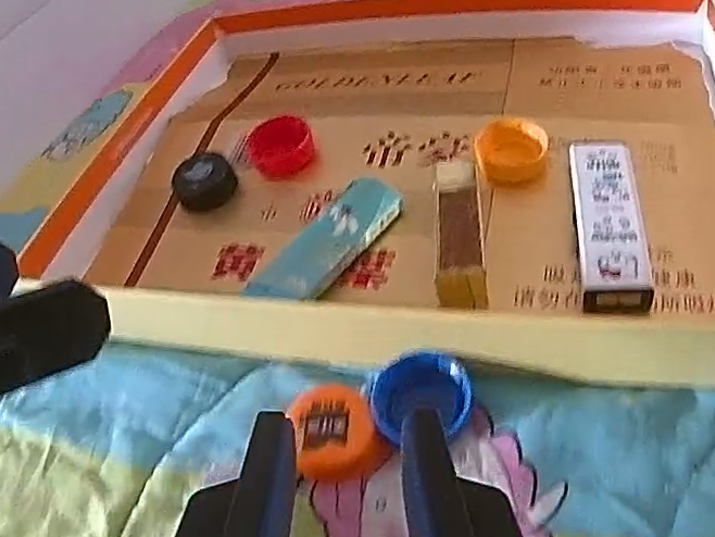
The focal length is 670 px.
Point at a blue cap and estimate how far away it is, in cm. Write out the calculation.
Pixel: (424, 379)
Edges: (369, 403), (473, 391)
Size in pixels = sqrt((473 - 369)**2 + (403 - 391)**2) = 105 px
Real size ~ 3.2 cm
Distance = focal length * real size / size in pixels = 670 * 3.2 / 105 = 20.4 cm
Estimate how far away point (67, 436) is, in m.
0.231
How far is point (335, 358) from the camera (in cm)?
22.5
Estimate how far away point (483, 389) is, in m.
0.208
